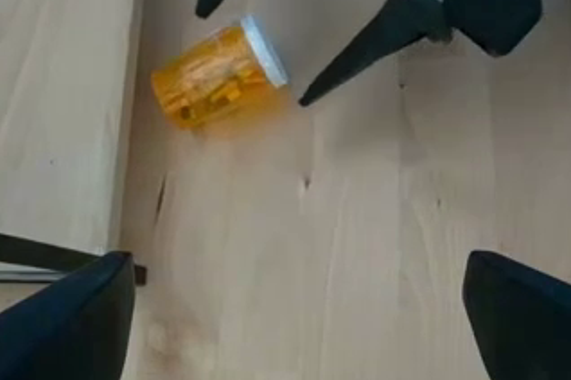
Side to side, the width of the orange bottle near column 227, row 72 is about 4 centimetres.
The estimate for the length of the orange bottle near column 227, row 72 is 7 centimetres.
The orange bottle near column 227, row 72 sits 31 centimetres from the camera.
